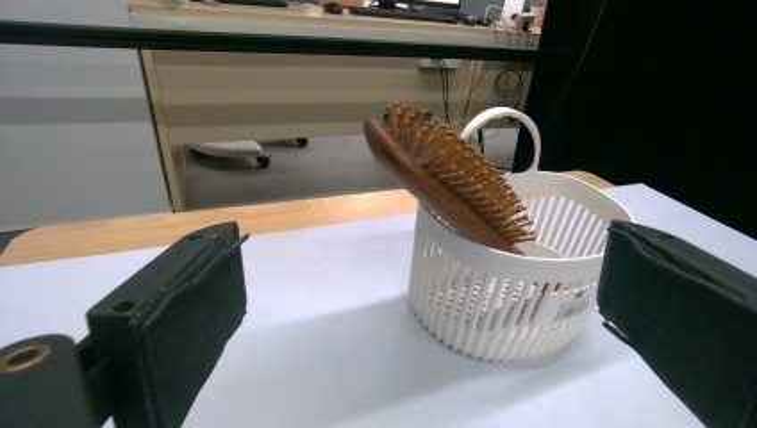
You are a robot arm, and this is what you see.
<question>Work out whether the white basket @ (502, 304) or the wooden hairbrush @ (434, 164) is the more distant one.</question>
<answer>the white basket</answer>
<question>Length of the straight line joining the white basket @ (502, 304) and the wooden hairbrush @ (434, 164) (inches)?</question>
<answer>4 in</answer>
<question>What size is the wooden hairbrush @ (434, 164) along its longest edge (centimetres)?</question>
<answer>11 cm</answer>
